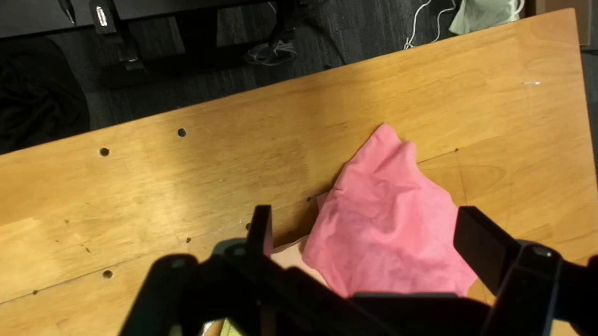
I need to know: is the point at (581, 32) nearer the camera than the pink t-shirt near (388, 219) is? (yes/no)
no
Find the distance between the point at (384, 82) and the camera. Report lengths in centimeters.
42.3
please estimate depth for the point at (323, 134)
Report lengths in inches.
16.2
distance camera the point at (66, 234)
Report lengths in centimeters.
35.8
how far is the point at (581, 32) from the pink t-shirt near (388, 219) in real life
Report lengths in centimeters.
140.6
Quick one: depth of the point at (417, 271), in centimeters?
43.3
